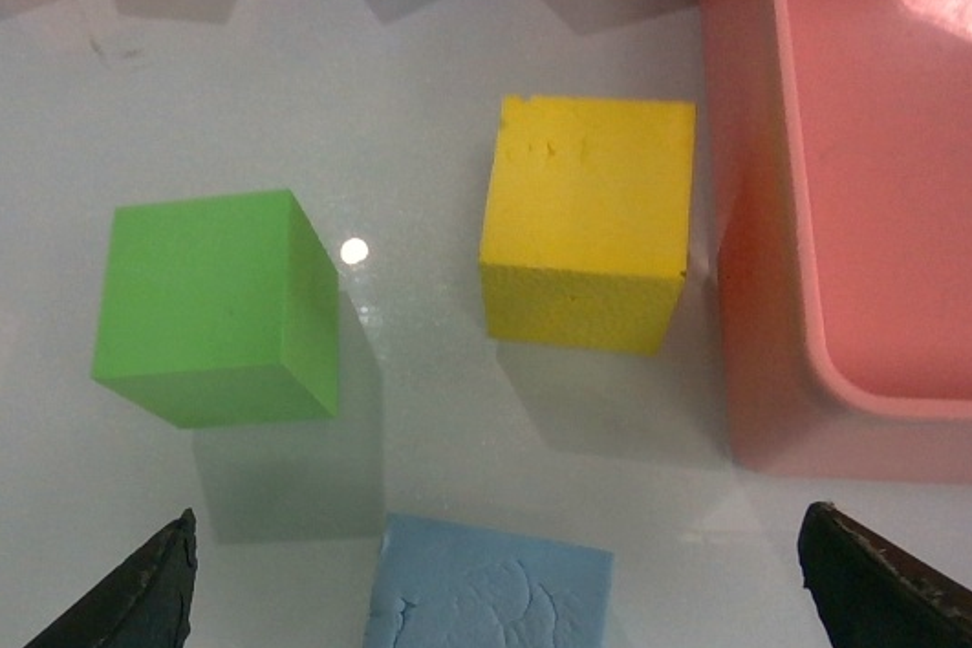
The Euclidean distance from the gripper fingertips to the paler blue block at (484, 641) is 93 mm.
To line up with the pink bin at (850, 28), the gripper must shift right.
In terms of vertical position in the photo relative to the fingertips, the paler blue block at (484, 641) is further down.
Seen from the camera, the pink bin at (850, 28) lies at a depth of 297 mm.
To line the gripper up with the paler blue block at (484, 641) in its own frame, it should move 10 mm right and 80 mm down.
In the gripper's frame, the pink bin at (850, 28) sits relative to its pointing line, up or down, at 41 mm up.
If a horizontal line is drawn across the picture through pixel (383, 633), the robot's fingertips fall above it.
